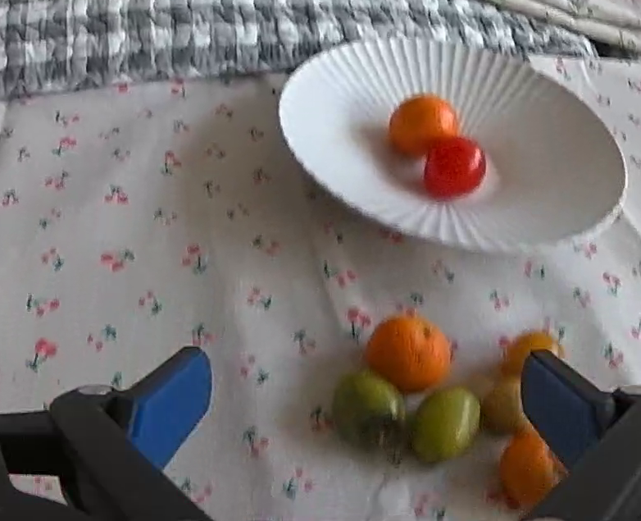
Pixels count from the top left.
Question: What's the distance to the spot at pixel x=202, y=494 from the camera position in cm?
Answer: 23.2

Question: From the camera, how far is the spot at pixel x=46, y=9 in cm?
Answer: 38.8

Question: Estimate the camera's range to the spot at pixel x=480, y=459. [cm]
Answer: 24.9

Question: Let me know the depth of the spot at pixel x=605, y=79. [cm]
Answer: 46.4

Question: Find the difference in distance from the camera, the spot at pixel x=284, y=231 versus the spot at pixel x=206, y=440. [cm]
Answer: 8.3

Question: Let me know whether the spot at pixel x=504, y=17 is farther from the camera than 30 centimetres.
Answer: Yep.

